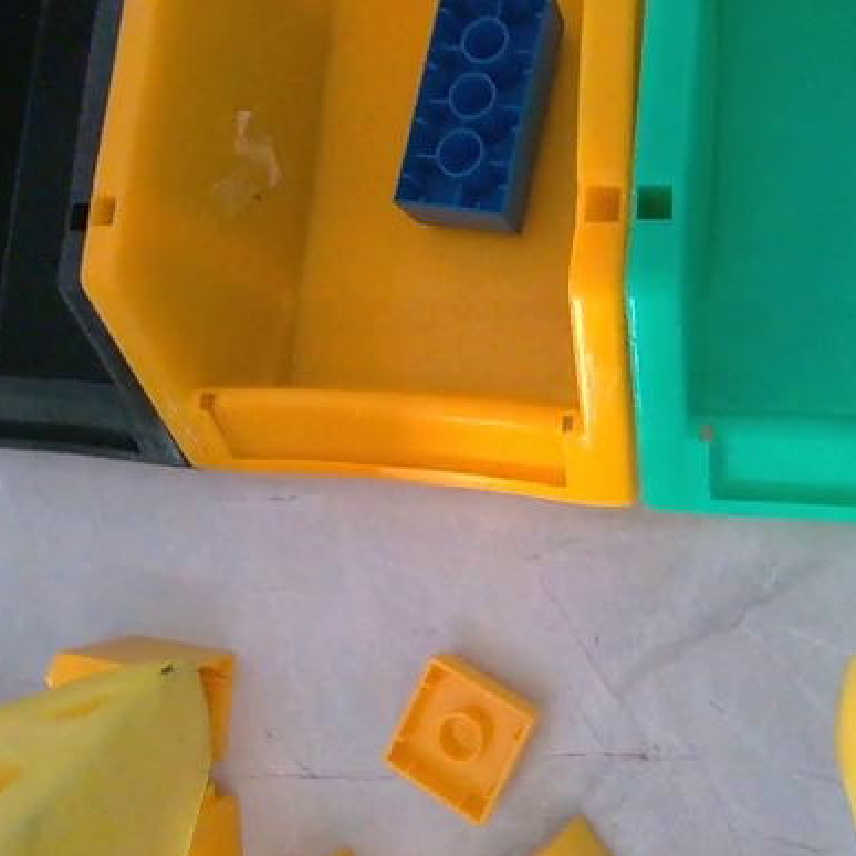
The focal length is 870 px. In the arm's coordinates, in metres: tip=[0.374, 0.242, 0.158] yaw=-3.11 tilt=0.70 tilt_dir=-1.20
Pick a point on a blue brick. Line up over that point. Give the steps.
Blue brick: pixel (478, 107)
Where the gripper would land: (662, 607)
Error right in the picture ~ -0.041 m
Error up in the picture ~ 0.133 m
Picture right, in the arm's axes = (cos(yaw), sin(yaw)) = (cos(-3.11), sin(-3.11)) = (-1.000, -0.032)
Picture up, in the arm's axes = (-sin(yaw), cos(yaw)) = (0.032, -1.000)
Move = error right * picture right + error up * picture up = -0.041 * (-1.000, -0.032) + 0.133 * (0.032, -1.000) = (0.045, -0.132) m
Target = tip + move = (0.374, 0.242) + (0.045, -0.132) = (0.419, 0.110) m
Distance to move = sqrt(0.045**2 + (-0.132)**2) = 0.139 m
Lined up before moving (within 0.02 m)? 0.139 >= 0.02, so no
